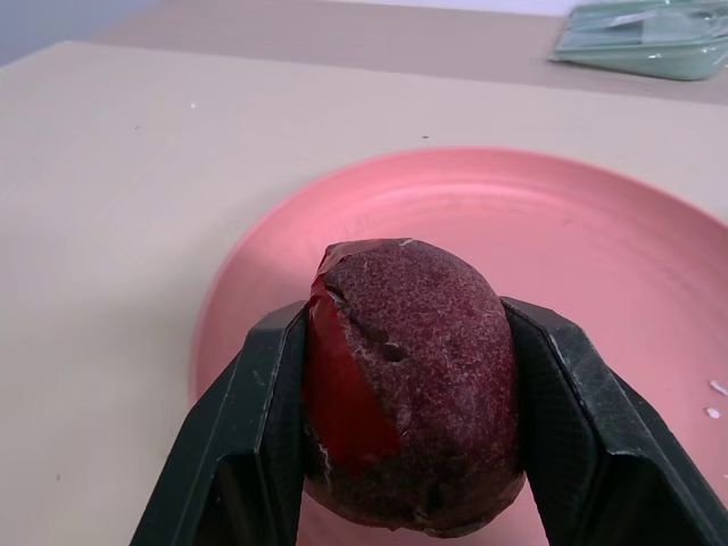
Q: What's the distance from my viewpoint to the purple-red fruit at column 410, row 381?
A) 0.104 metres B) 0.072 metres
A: B)
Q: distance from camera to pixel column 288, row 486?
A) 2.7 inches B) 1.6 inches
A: A)
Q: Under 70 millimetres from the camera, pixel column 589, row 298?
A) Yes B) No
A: B)
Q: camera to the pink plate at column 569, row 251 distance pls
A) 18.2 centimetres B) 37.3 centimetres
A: A)
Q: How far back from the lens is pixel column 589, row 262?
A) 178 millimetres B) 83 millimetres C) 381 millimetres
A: A)
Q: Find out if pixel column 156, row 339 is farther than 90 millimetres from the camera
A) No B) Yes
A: B)
